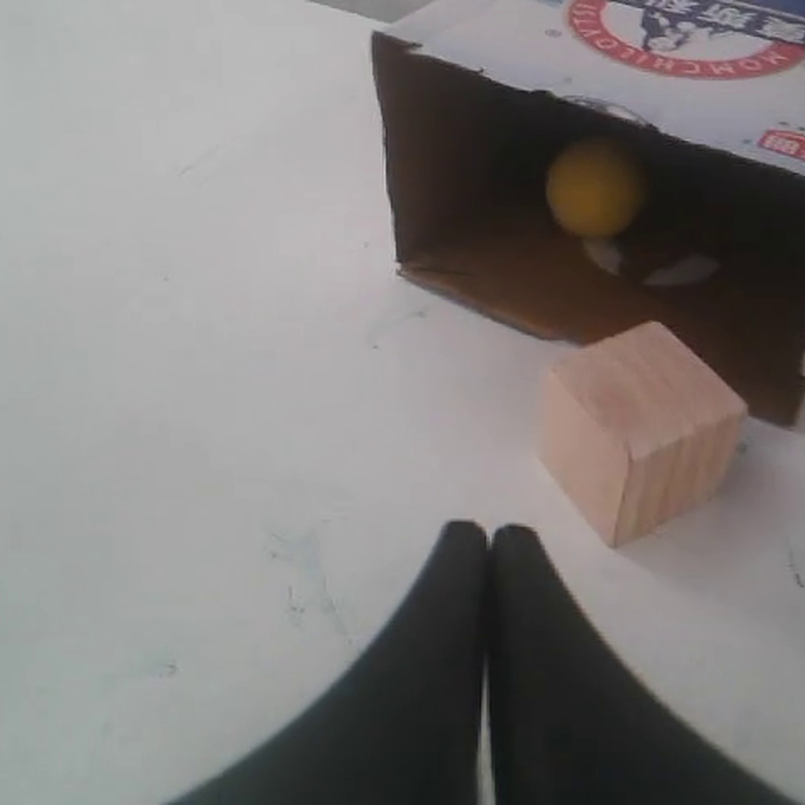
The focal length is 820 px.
The real width of the yellow tennis ball seen at [594, 180] is roughly 5.5 centimeters.
Measured from the camera, the yellow tennis ball seen at [594, 180] is 45.1 centimeters away.
